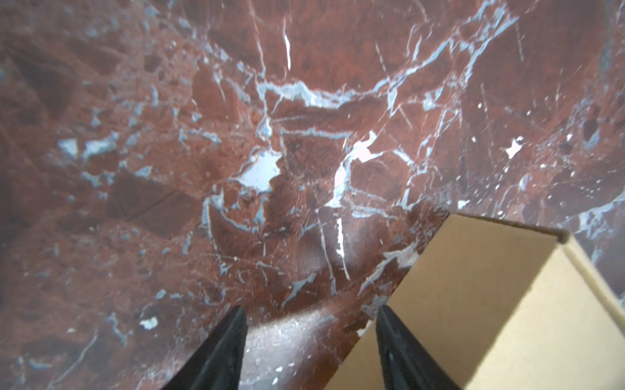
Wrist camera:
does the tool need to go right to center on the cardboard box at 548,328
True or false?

true

